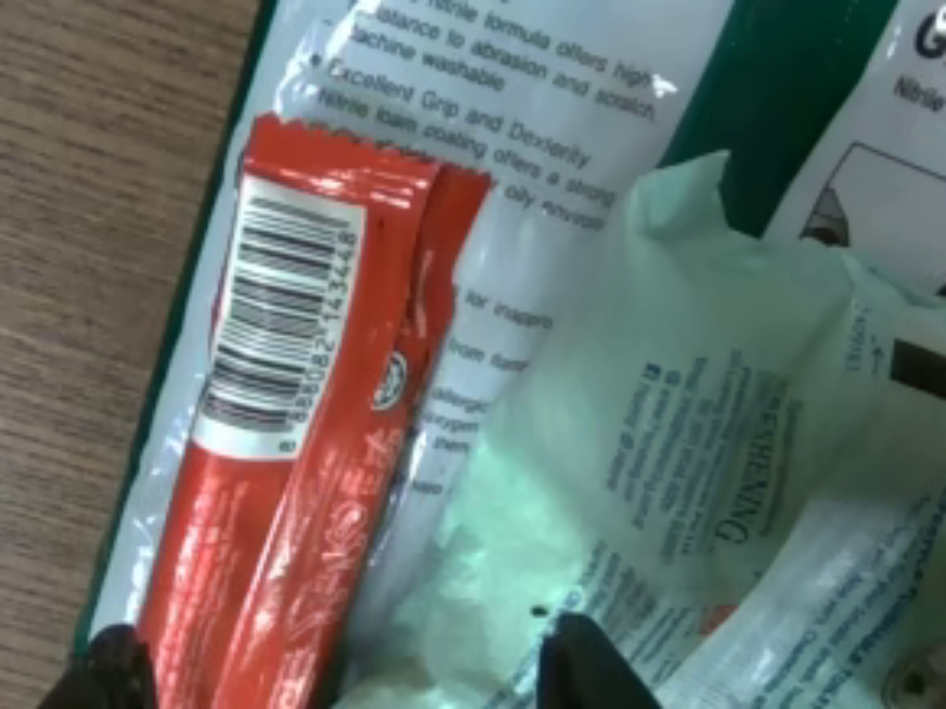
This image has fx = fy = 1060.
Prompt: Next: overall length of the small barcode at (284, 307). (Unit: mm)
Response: Roughly 33mm.

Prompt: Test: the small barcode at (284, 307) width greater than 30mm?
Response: No.

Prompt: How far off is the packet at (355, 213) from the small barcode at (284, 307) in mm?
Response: Roughly 14mm.

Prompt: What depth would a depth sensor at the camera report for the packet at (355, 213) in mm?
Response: Roughly 128mm.

